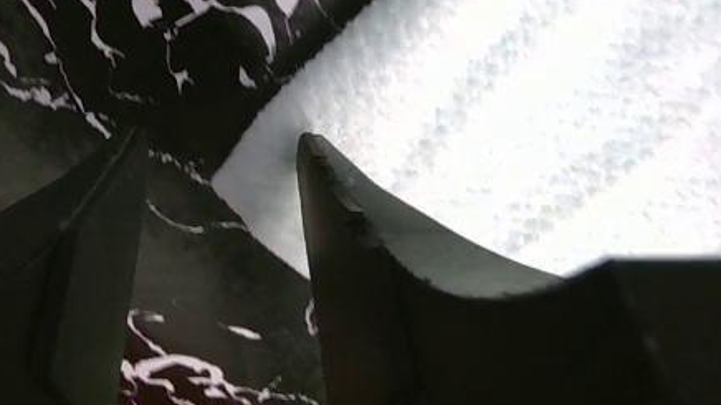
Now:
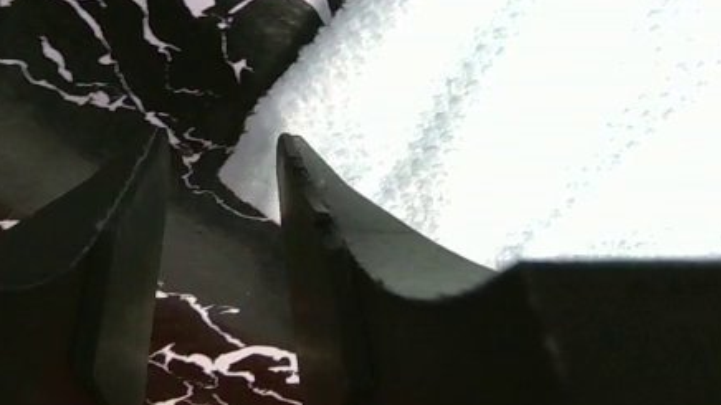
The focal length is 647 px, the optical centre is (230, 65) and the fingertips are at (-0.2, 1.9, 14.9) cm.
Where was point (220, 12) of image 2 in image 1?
[167, 23]
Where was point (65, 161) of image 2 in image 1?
[2, 153]
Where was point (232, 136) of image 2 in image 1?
[169, 144]
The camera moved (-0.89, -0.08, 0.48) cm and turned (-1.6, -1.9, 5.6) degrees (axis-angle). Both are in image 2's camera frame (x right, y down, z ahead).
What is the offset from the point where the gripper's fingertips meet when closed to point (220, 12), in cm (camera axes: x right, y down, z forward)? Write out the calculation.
Same point in image 1: (167, 23)
Lens distortion: small
With the camera's turn undone = (167, 23) rotated by (1.6, 1.9, -5.6) degrees = (184, 10)
Disparity in x = 184 − 220 = -36 px
Pixels from centre = 184 − 230 = -46 px
Depth = (focal length × move right − pixels from centre × move ahead) ÷ disparity = (647 × (-0.89) − (-46) × 0.48) ÷ (-36) = (-575.83 − (-22.08)) ÷ (-36) = -553.75 ÷ (-36) = 15.4 cm
Right of the camera = (x − centre x) × depth ÷ focal length = (220 − 230) × 15.4 ÷ 647 = -0.2 cm
Down from the camera = (y − centre y) × depth ÷ focal length = (12 − 65) × 15.4 ÷ 647 = -1.3 cm
From the fingertips = (right, down, depth) − fingertips = (-0.2, -1.3, 15.4) − (-0.2, 1.9, 14.9) = (0.0, -3.2, 0.5) cm
Between the fingers? no
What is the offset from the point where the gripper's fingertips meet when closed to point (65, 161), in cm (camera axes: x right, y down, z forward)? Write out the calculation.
Same point in image 1: (2, 153)
Lens distortion: small
With the camera's turn undone = (2, 153) rotated by (1.6, 1.9, -5.6) degrees = (35, 154)
Disparity in x = 35 − 65 = -30 px
Pixels from centre = 35 − 230 = -195 px
Depth = (focal length × move right − pixels from centre × move ahead) ÷ disparity = (647 × (-0.89) − (-195) × 0.48) ÷ (-30) = (-575.83 − (-93.6)) ÷ (-30) = -482.23 ÷ (-30) = 16.1 cm
Right of the camera = (x − centre x) × depth ÷ focal length = (65 − 230) × 16.1 ÷ 647 = -4.1 cm
Down from the camera = (y − centre y) × depth ÷ focal length = (161 − 65) × 16.1 ÷ 647 = 2.4 cm
From the fingertips = (right, down, depth) − fingertips = (-4.1, 2.4, 16.1) − (-0.2, 1.9, 14.9) = (-3.9, 0.5, 1.2) cm
Between the fingers? maybe
